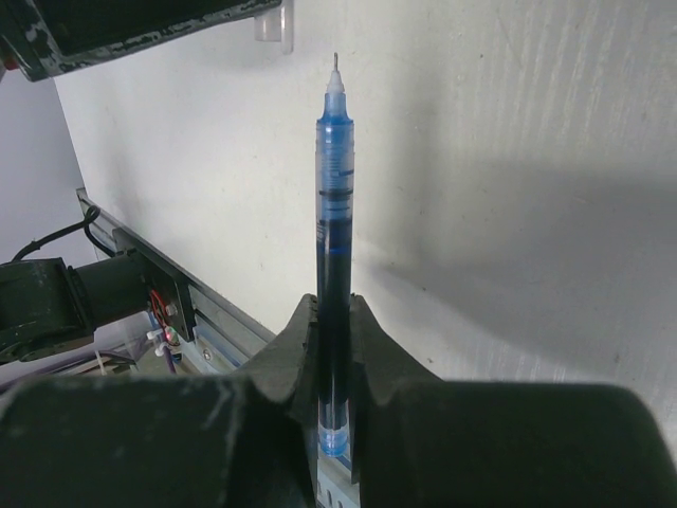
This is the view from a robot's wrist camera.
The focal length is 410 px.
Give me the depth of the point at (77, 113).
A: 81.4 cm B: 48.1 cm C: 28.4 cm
B: 48.1 cm
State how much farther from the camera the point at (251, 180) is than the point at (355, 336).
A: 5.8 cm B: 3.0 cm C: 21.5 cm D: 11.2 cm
D: 11.2 cm
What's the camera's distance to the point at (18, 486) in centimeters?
2.9 cm
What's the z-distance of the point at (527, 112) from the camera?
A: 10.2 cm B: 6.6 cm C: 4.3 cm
A: 10.2 cm
